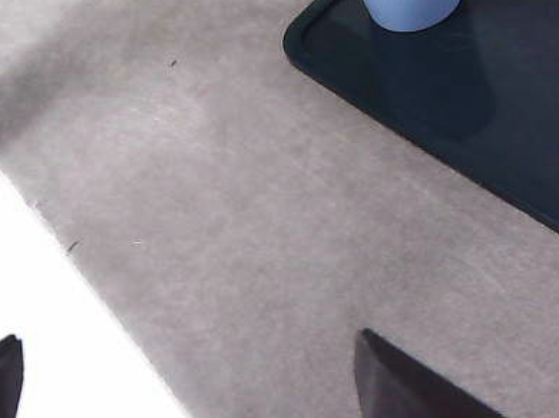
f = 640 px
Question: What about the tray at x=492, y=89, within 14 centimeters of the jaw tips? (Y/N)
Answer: N

